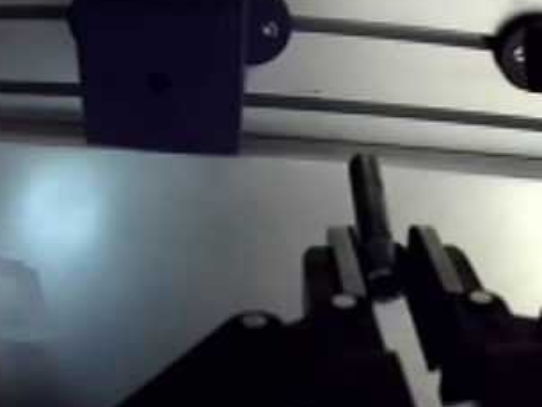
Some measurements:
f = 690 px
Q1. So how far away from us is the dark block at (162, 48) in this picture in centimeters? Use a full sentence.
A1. Measured from the camera, the dark block at (162, 48) is 28.9 cm away.

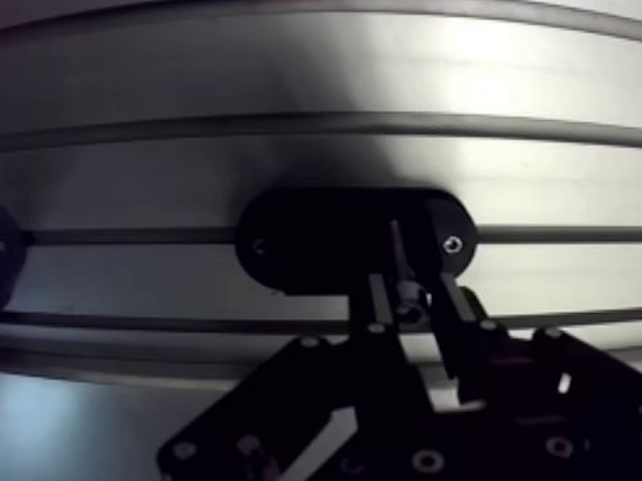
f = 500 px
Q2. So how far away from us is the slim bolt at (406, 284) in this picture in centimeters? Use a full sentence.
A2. Measured from the camera, the slim bolt at (406, 284) is 17.5 cm away.

